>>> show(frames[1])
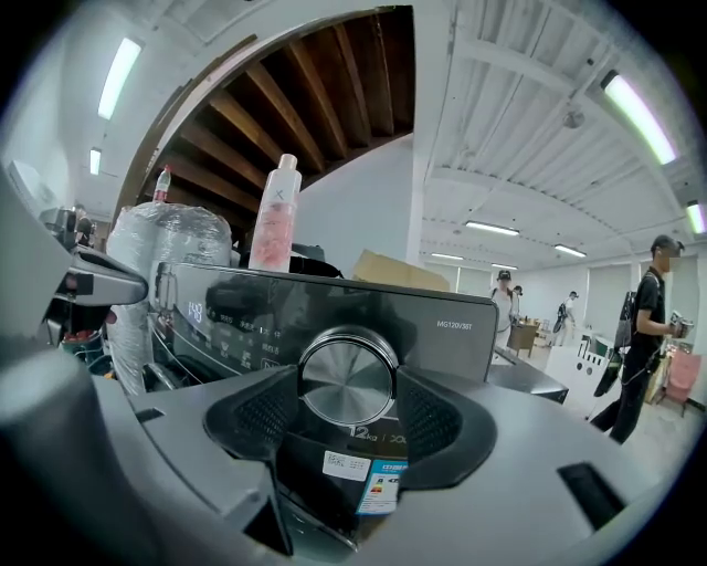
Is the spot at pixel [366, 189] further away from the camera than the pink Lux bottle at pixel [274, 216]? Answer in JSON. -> {"answer": true}
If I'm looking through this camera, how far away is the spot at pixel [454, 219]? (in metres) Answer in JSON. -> {"answer_m": 3.40}
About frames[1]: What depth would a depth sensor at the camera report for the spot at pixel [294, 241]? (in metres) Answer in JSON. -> {"answer_m": 1.65}
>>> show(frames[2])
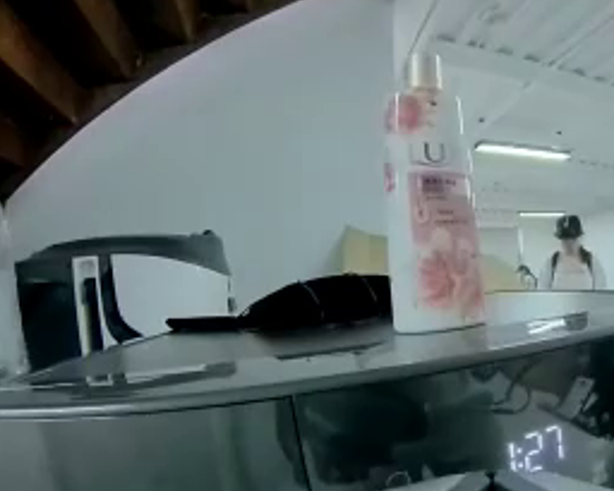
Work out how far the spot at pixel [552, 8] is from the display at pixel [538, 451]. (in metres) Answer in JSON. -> {"answer_m": 2.72}
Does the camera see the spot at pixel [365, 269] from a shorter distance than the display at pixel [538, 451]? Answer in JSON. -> {"answer": false}
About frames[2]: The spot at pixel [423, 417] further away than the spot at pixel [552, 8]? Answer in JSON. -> {"answer": false}
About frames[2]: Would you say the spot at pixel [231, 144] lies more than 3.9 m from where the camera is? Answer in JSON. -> {"answer": false}
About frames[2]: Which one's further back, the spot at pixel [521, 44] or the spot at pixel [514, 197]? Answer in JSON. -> {"answer": "spot at pixel [514, 197]"}
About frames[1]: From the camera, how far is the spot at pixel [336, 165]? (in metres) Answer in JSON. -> {"answer_m": 1.50}
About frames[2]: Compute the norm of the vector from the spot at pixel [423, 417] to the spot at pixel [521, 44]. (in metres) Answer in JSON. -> {"answer_m": 3.00}
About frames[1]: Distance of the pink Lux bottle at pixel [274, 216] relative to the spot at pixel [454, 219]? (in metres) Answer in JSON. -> {"answer_m": 4.25}
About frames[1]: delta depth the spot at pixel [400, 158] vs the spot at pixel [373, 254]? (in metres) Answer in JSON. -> {"answer_m": 0.43}
